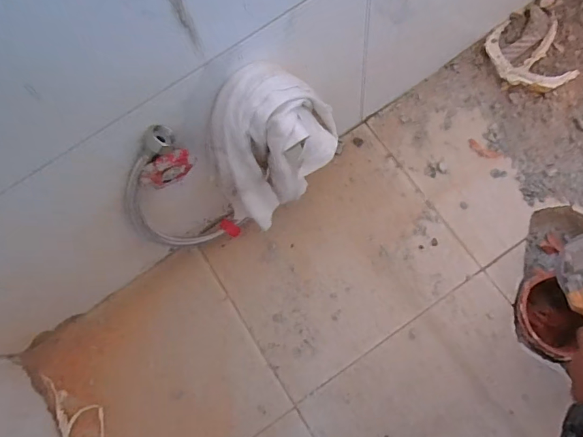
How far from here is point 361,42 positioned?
47.2 centimetres

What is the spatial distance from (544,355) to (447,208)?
8.73 inches

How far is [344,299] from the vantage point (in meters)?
0.566

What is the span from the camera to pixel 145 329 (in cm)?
59.1

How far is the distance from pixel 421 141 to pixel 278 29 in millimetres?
323

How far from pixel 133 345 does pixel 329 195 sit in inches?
12.95

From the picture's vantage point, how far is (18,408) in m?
0.493

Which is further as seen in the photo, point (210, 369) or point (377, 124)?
point (377, 124)

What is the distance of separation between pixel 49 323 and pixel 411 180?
51.3cm

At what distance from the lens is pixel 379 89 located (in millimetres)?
604

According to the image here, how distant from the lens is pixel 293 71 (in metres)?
0.428

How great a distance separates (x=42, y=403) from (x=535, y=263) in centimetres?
67.8

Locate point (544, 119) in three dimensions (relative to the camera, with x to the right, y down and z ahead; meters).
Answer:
(0.372, -0.146, 0.611)

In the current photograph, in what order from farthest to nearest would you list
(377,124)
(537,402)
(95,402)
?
(377,124) → (95,402) → (537,402)

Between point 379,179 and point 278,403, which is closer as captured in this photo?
point 278,403

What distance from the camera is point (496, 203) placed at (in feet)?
1.926

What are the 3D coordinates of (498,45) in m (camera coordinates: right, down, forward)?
(0.315, -0.264, 0.639)

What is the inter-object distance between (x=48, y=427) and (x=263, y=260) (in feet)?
1.031

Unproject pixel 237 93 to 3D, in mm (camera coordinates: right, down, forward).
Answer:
(-45, -106, 372)

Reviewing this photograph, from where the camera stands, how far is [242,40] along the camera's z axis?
1.207 feet

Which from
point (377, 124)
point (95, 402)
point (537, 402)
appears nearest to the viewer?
point (537, 402)

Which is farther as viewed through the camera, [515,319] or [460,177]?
[460,177]

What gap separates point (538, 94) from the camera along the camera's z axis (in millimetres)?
623
